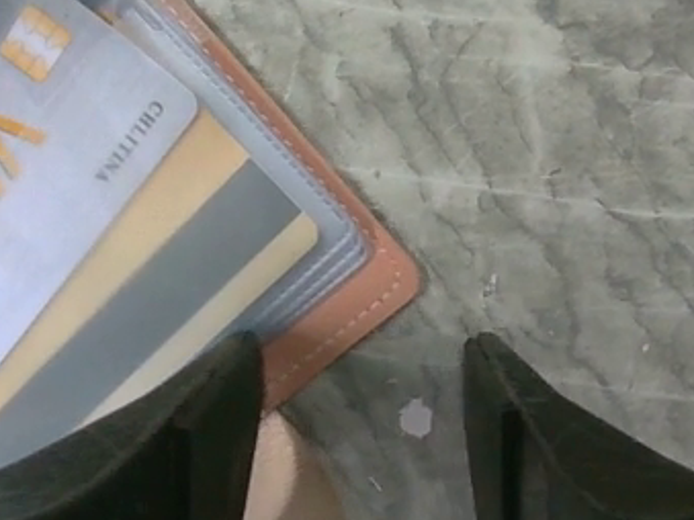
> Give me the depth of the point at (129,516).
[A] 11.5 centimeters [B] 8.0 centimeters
[B] 8.0 centimeters
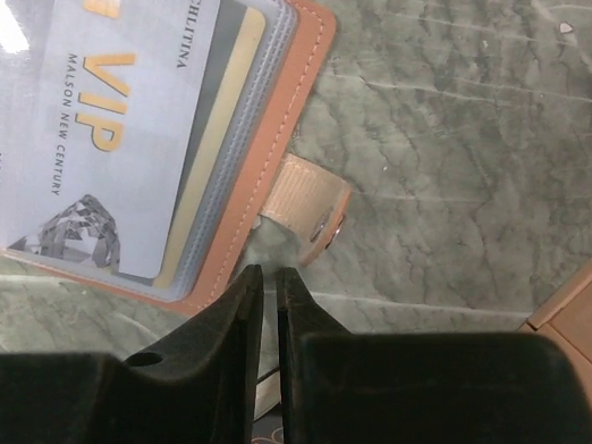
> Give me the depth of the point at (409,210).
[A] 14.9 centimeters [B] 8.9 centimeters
[A] 14.9 centimeters
